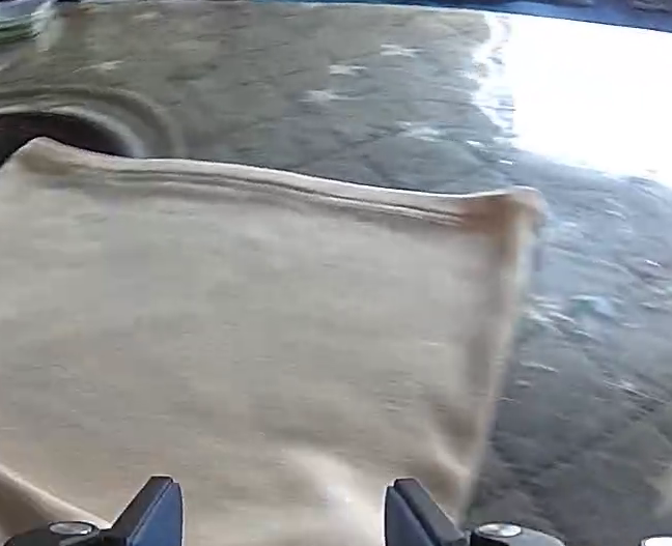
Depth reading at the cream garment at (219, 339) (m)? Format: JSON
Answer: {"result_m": 0.291}
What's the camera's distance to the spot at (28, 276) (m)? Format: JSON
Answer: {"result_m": 0.331}
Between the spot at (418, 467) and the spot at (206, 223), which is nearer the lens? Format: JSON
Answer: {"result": "spot at (418, 467)"}
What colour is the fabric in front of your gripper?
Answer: The fabric is cream or beige.
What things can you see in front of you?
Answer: I can see a cloth, a dark patterned surface with bright glare on it, a dark round object partly behind the cloth, and my two gripper fingers.
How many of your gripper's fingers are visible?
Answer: Two gripper fingers are visible.
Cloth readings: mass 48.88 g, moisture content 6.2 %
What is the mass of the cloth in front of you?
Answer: 48.88 g
